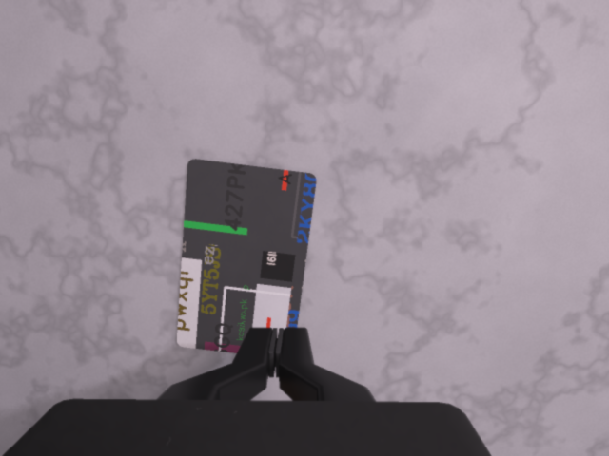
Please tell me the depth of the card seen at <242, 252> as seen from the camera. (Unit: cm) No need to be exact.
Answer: around 16 centimeters
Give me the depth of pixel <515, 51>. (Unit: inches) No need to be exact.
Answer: around 6 inches
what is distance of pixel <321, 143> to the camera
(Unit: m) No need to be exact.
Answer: around 0.15 meters
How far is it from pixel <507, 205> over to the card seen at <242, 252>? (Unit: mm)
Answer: around 114 millimeters
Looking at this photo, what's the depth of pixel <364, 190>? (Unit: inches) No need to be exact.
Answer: around 6 inches
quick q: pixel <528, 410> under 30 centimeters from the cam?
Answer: yes
